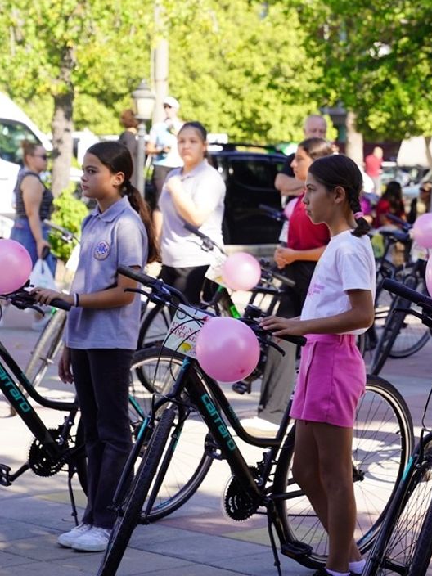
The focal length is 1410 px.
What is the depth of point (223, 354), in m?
5.31
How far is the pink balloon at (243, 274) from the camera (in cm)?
835.9
